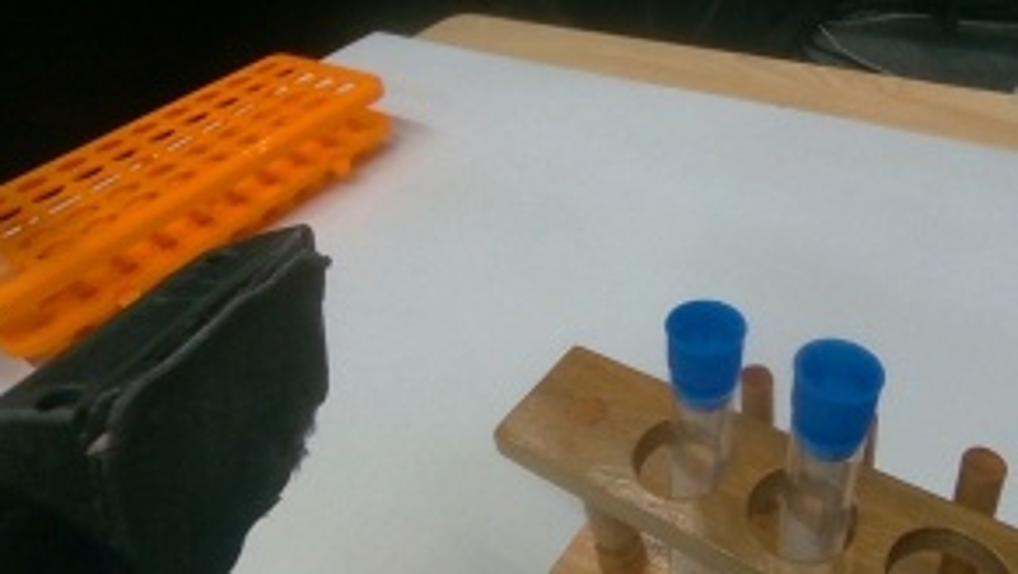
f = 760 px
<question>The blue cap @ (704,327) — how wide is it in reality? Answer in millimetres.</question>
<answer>14 millimetres</answer>
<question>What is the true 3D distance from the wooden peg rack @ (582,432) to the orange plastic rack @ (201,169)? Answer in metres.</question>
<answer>0.319 metres</answer>
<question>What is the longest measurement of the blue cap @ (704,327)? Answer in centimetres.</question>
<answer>2.1 centimetres</answer>
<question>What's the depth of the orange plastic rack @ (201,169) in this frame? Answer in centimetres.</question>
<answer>40.7 centimetres</answer>
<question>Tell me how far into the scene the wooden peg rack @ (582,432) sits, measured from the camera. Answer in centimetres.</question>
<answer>18.4 centimetres</answer>
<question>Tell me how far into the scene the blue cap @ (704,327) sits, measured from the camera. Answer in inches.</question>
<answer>6.0 inches</answer>
